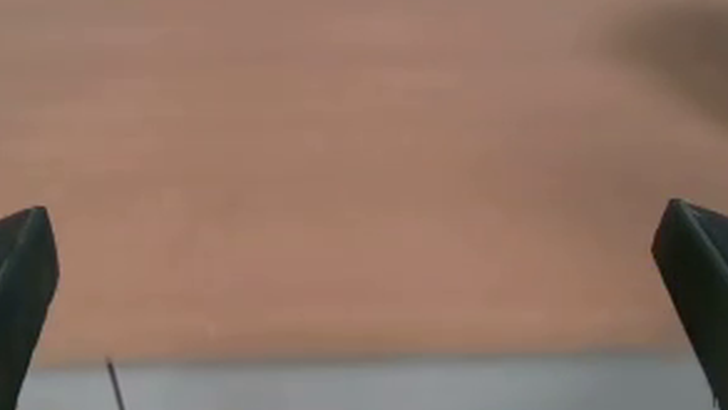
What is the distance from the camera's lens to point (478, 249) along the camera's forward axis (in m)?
0.37

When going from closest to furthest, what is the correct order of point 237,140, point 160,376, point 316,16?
point 160,376, point 237,140, point 316,16

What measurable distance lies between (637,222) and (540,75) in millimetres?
159

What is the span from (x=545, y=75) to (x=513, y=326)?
238mm

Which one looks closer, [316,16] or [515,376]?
[515,376]

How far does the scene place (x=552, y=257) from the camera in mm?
368

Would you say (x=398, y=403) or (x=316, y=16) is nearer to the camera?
(x=398, y=403)

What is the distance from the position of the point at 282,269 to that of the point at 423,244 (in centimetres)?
6.7

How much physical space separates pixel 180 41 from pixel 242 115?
119 millimetres

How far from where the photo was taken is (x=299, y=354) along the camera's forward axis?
1.045 ft

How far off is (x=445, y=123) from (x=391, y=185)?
0.238ft

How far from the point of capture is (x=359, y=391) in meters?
0.35

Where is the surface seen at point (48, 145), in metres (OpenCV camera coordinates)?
(-0.175, -0.033, 0.439)

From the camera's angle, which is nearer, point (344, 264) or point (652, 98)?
point (344, 264)

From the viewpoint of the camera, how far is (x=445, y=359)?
32.8 cm

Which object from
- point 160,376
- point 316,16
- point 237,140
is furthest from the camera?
point 316,16

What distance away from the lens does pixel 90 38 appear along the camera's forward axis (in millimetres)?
559

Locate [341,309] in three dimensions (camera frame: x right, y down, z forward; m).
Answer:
(-0.009, 0.043, 0.334)

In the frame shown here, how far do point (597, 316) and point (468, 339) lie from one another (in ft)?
0.18

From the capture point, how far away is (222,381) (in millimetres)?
341

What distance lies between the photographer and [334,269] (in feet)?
1.17

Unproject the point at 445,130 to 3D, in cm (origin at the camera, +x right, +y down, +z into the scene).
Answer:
(4.6, -4.1, 46.3)

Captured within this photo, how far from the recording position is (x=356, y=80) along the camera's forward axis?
1.677 ft
